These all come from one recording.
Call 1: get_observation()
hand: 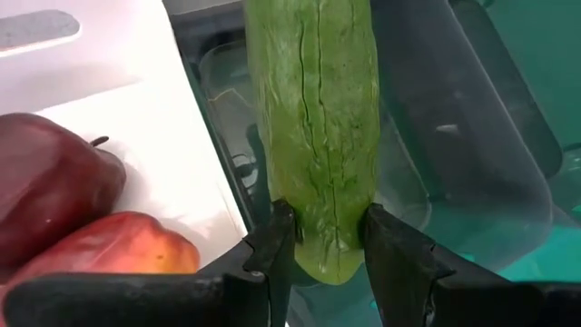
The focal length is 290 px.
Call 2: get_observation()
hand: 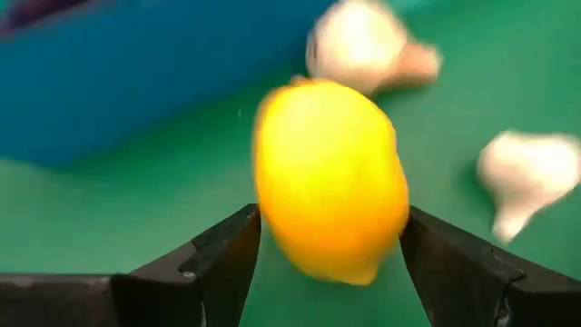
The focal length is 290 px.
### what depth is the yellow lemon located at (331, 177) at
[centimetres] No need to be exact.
around 8 centimeters

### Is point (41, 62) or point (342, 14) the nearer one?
point (41, 62)

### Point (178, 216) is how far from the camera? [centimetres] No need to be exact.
around 13 centimeters

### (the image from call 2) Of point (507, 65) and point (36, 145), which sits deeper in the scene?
point (507, 65)

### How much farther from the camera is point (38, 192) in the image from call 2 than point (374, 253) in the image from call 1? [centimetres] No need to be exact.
6 centimeters

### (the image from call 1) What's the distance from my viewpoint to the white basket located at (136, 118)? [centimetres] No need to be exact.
around 19 centimeters

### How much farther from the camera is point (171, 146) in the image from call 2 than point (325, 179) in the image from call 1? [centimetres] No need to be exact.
5 centimeters

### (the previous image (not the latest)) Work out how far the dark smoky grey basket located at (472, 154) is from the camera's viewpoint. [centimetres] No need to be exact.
around 18 centimeters

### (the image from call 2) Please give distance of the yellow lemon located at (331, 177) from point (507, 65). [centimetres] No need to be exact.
around 14 centimeters

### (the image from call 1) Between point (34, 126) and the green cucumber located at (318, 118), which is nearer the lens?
the green cucumber located at (318, 118)

